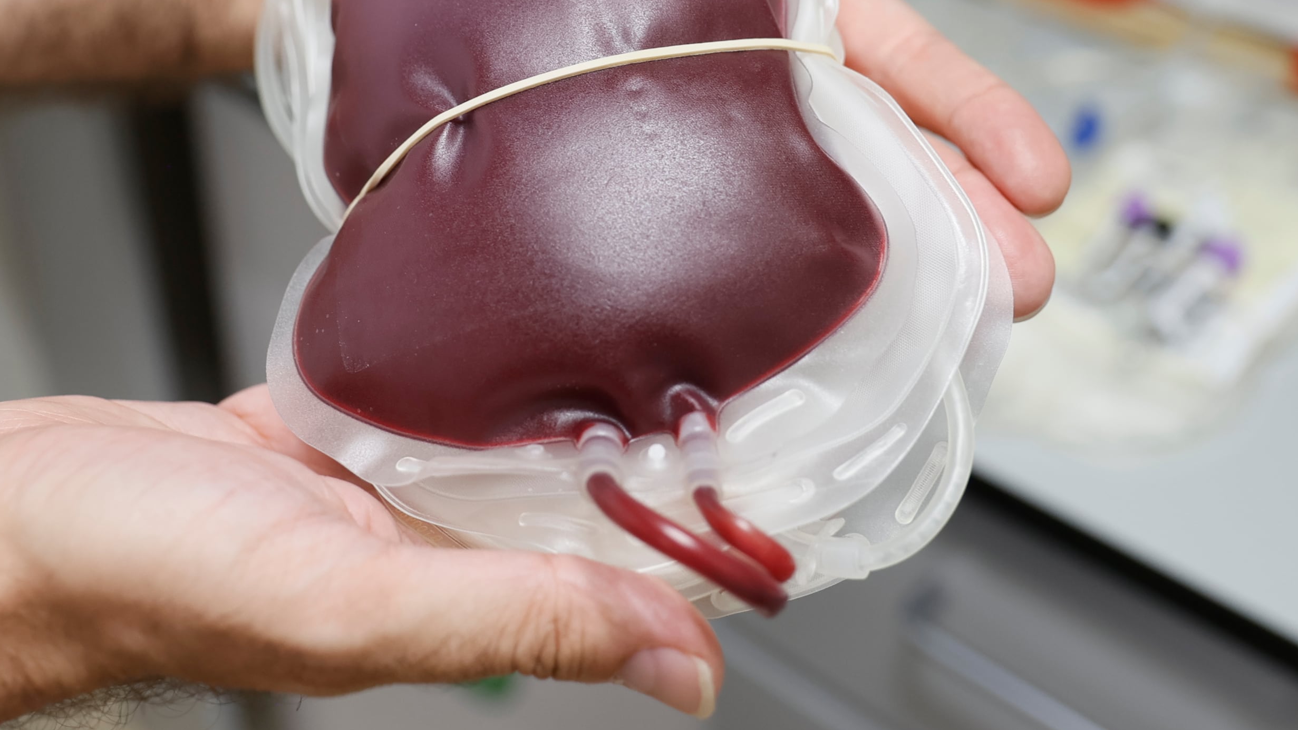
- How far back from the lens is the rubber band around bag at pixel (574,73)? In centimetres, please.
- Roughly 37.3 cm.
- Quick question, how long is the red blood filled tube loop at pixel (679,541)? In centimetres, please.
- Roughly 4.5 cm.
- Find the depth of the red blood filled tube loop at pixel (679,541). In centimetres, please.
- Roughly 33.4 cm.
